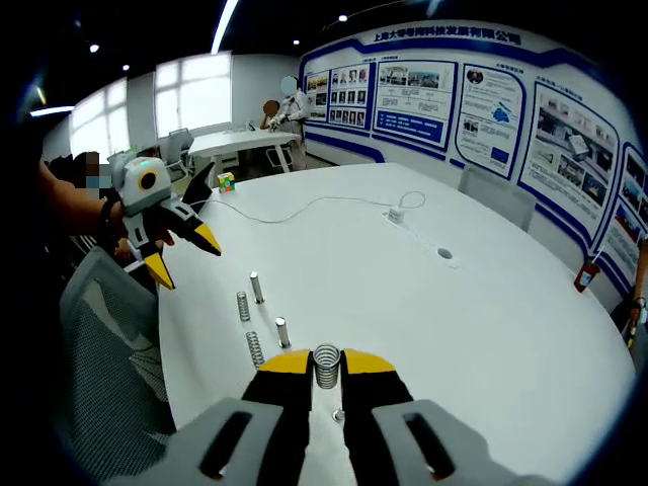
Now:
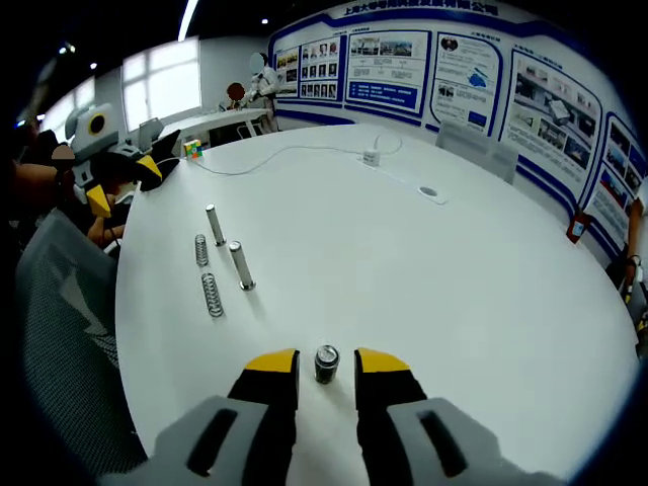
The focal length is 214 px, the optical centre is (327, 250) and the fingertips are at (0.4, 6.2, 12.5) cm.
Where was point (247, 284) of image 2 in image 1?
[285, 343]
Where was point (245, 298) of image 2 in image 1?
[282, 350]
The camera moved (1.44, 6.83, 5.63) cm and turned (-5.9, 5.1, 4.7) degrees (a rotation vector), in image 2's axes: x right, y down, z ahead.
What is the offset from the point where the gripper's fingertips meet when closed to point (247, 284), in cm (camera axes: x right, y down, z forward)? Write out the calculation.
Match in image 1: (285, 343)
Lens distortion: too large to triangulate
Depth ≈ 21.2 cm
Right of the camera ≈ -8.5 cm
Down from the camera ≈ 3.6 cm
Offset = (right, down, depth) − fingertips = (-8.5, 3.6, 21.2) − (0.4, 6.2, 12.5) = (-8.9, -2.6, 8.7) cm
Between the fingers? no
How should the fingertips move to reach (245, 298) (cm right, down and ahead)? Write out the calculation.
Match in image 1: (282, 350)
Lens distortion: too large to triangulate
Depth ≈ 20.7 cm
Right of the camera ≈ -8.6 cm
Down from the camera ≈ 5.0 cm
Offset = (right, down, depth) − fingertips = (-8.6, 5.0, 20.7) − (0.4, 6.2, 12.5) = (-9.0, -1.2, 8.2) cm
Between the fingers? no
